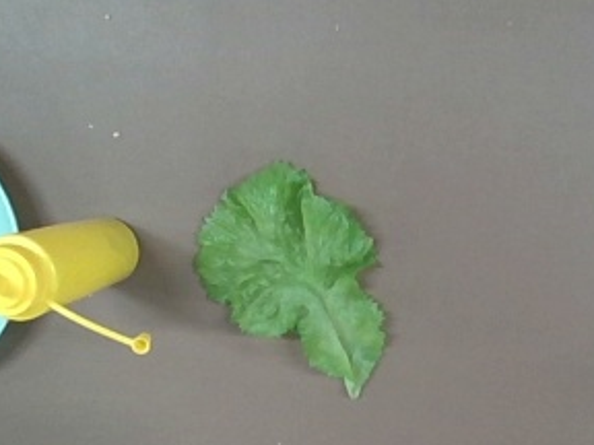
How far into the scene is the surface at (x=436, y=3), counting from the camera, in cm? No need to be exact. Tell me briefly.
Depth: 54 centimeters.

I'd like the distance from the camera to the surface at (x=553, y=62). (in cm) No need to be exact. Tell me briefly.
Maybe 53 centimeters.

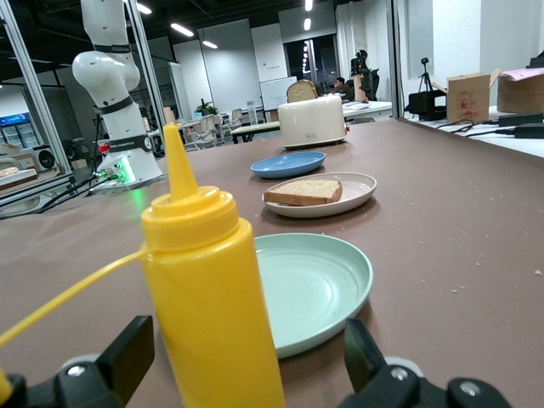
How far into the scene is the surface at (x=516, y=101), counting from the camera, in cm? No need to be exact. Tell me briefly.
Depth: 118 centimeters.

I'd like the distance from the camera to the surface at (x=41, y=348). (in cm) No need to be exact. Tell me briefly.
Maybe 31 centimeters.

